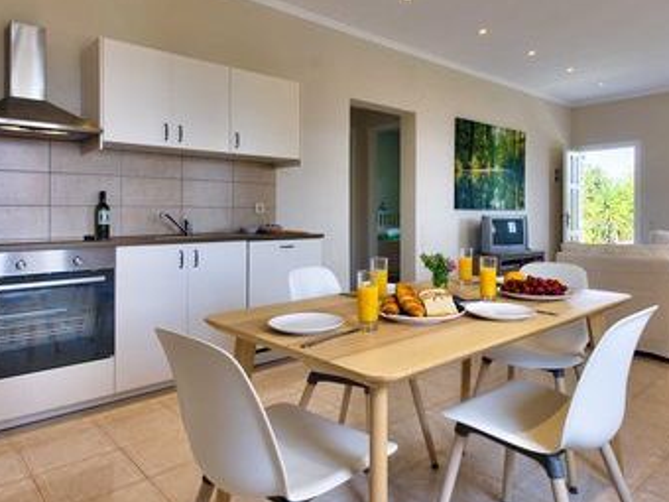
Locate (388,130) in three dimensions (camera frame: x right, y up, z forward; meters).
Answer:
(0.74, 1.60, 6.79)

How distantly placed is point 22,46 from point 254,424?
2682mm

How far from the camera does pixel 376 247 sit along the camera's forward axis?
21.7ft

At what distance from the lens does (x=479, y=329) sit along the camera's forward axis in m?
1.46

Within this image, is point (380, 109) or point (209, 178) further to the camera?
point (380, 109)

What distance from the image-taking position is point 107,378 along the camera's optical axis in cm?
283

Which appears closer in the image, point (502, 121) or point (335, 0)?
point (335, 0)

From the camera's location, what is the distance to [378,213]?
21.9 ft

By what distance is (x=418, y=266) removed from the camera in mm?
5206

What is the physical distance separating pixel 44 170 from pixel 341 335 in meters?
2.39

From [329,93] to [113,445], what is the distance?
3.08 metres

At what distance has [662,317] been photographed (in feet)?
11.3

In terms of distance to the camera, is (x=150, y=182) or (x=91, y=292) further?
(x=150, y=182)

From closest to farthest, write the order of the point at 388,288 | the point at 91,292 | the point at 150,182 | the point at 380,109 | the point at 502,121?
the point at 388,288 < the point at 91,292 < the point at 150,182 < the point at 380,109 < the point at 502,121

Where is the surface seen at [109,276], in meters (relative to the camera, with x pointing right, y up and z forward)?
(-1.17, -0.13, 2.79)

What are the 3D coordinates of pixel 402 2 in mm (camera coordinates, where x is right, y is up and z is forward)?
(543, 1942, 3958)

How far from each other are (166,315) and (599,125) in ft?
22.5

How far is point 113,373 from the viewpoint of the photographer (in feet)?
9.35

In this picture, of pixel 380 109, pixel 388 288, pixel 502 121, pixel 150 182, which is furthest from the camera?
pixel 502 121

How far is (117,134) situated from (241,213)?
1090 mm

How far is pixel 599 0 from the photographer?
3855 mm

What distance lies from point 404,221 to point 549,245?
9.93 feet

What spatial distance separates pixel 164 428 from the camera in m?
2.62
